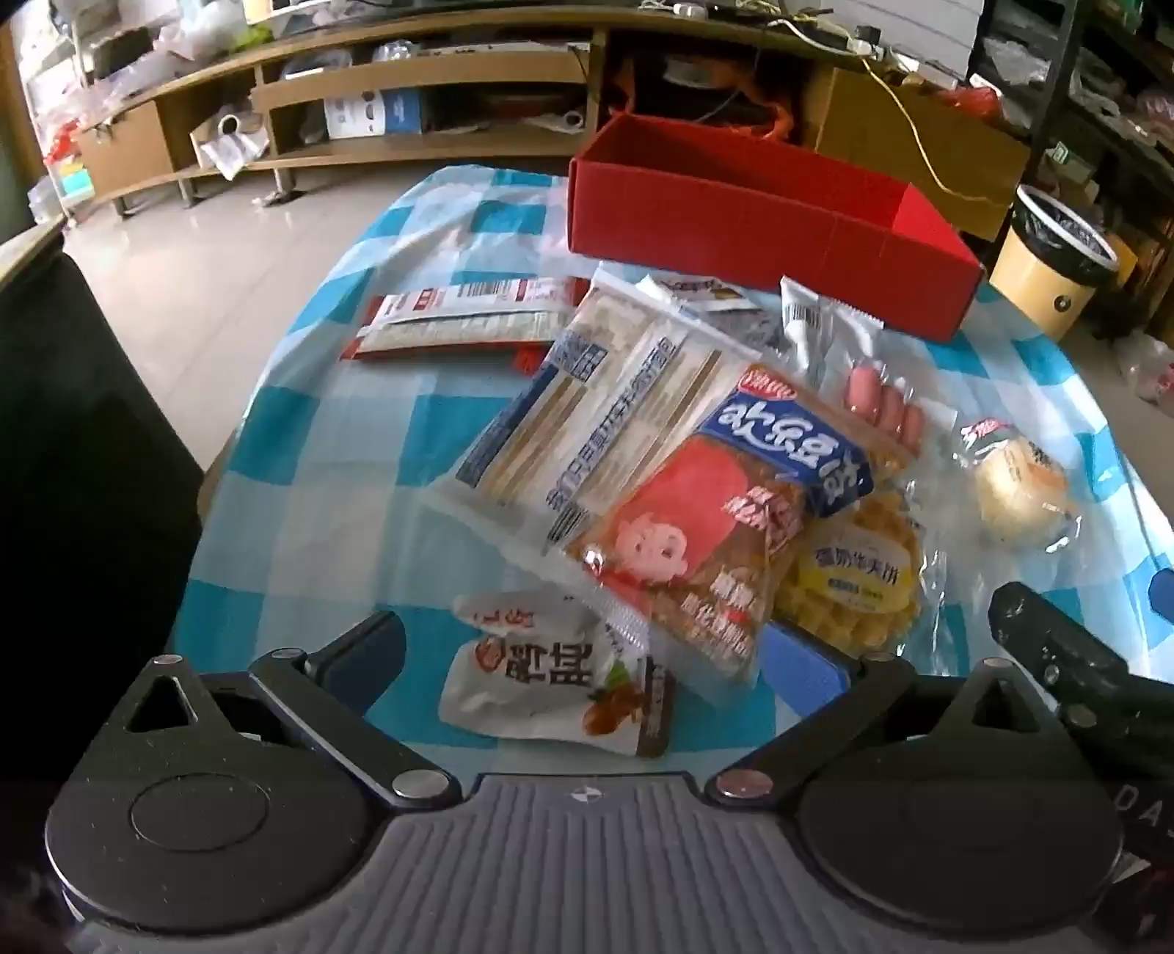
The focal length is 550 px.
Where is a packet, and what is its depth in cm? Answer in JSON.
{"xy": [548, 671], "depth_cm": 19.4}
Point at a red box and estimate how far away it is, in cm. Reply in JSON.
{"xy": [662, 194], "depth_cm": 30.0}
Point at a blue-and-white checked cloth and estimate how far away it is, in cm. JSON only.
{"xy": [320, 531], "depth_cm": 22.8}
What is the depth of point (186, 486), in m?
0.336
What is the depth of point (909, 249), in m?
0.282
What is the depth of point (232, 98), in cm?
91.5
